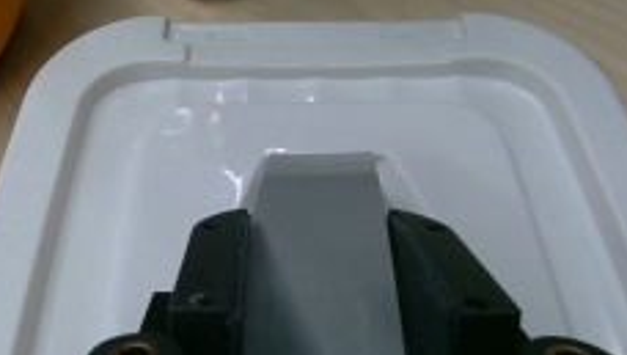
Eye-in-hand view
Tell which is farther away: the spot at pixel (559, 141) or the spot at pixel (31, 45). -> spot at pixel (31, 45)
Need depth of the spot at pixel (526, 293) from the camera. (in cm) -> 14.4
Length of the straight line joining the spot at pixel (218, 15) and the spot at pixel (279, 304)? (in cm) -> 17.7
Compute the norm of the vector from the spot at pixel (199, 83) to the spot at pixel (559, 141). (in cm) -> 10.5
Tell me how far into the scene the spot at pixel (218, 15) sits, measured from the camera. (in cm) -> 23.2
